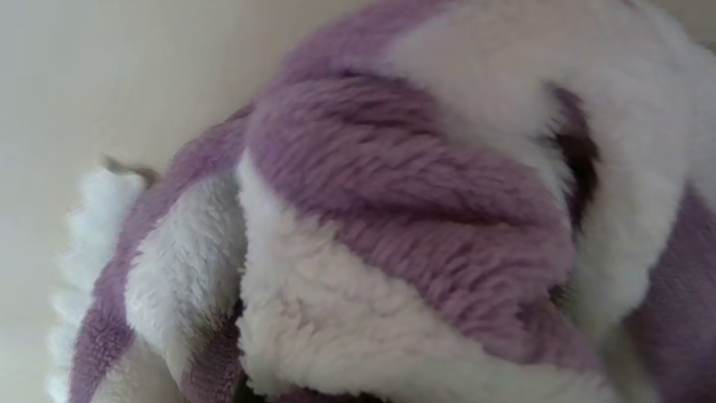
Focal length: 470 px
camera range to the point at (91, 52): 92 mm
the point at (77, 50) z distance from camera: 91 mm
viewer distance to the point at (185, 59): 94 mm
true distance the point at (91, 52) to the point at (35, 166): 31 mm
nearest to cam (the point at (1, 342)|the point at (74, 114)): The point at (74, 114)
